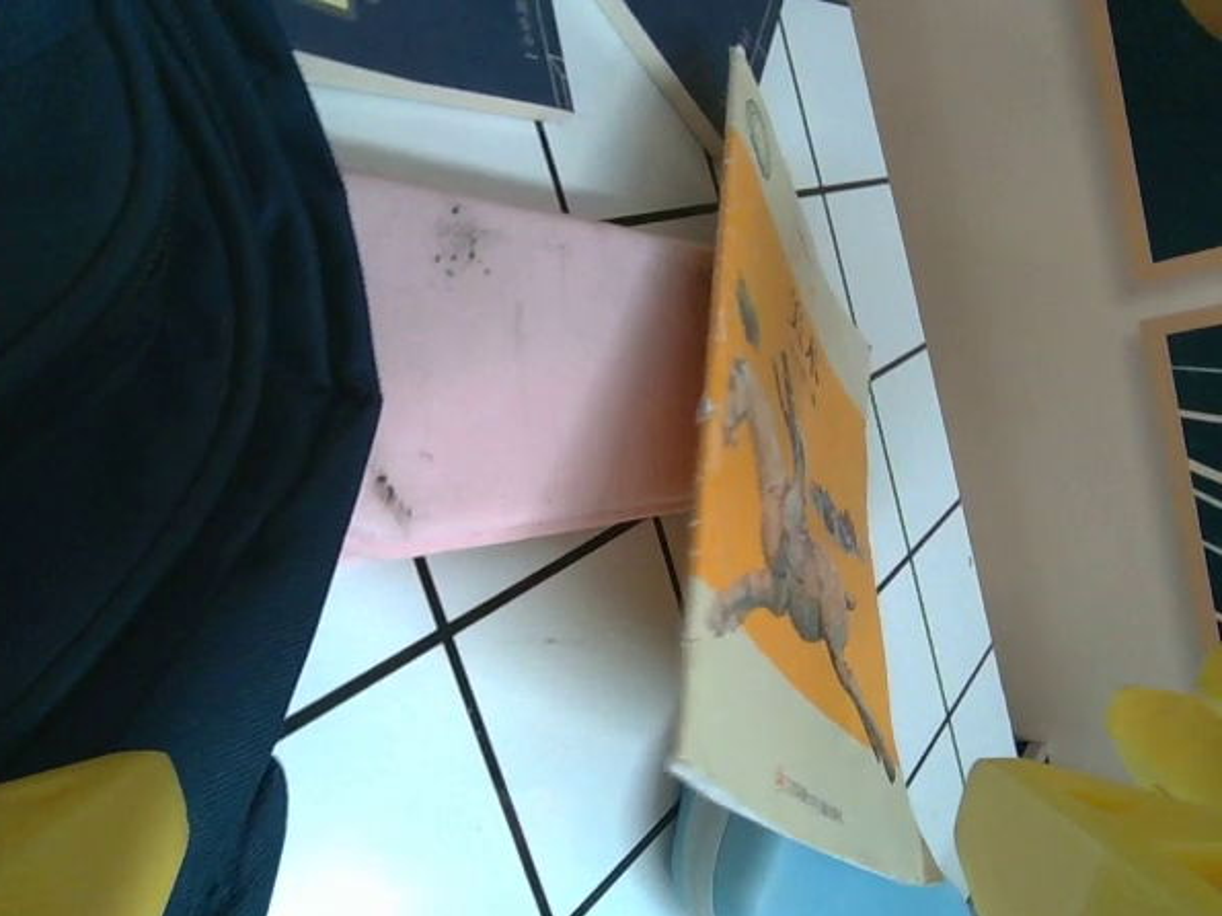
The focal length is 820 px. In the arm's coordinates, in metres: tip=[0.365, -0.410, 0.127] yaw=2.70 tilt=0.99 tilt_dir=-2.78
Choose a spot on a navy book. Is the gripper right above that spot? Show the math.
Navy book: at (456, 52)
Where the gripper would land: (180, 726)
Error right in the image ≈ 0.056 m
Error up in the image ≈ 0.186 m
Image right, in the arm's axes = (cos(yaw), sin(yaw)) = (cos(2.70), sin(2.70)) = (-0.904, 0.427)
Image up, in the arm's axes = (-sin(yaw), cos(yaw)) = (-0.427, -0.904)
Move = error right × image right + error up × image up = 0.056 × (-0.904, 0.427) + 0.186 × (-0.427, -0.904) = (-0.130, -0.144) m
Goal = tip + move = (0.365, -0.410) + (-0.130, -0.144) = (0.235, -0.554) m
Length of the move = √((-0.130)² + (-0.144)²) = 0.194 m
Lined up (within 0.02 m)? 0.194 ≥ 0.02, so no
